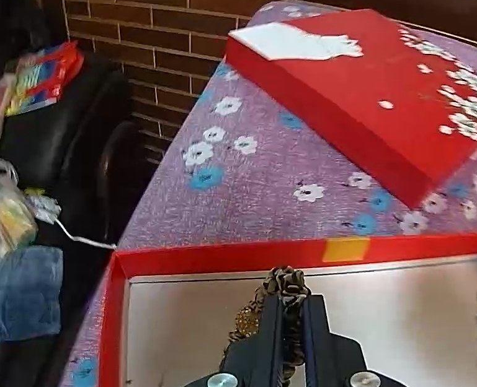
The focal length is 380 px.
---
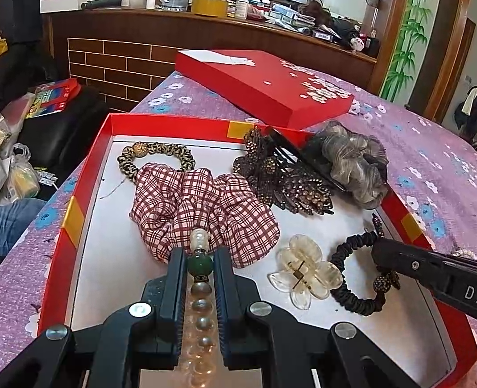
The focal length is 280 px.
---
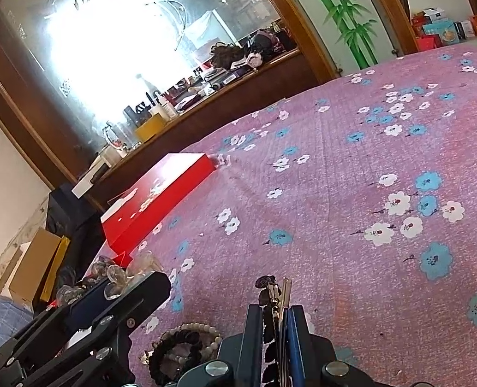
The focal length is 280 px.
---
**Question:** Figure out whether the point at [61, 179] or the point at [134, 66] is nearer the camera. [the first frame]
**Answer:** point at [61, 179]

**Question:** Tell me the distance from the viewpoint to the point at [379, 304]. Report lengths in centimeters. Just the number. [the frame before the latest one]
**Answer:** 16.2

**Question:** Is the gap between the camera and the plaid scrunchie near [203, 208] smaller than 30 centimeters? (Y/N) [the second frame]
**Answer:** Y

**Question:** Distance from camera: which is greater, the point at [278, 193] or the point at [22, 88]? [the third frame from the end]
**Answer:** point at [22, 88]

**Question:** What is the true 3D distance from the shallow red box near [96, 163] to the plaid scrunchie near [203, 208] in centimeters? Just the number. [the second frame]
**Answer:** 9.7

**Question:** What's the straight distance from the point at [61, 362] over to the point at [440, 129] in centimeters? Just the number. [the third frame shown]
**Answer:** 35.3

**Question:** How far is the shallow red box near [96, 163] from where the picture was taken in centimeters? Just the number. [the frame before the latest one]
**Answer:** 18.5

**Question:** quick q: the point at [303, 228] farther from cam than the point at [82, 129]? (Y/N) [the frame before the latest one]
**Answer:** N

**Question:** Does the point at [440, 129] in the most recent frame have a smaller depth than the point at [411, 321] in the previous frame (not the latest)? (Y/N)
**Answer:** N

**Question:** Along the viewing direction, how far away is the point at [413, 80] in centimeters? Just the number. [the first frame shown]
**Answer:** 32.5

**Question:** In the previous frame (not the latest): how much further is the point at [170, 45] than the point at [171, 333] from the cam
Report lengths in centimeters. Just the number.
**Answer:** 65.8

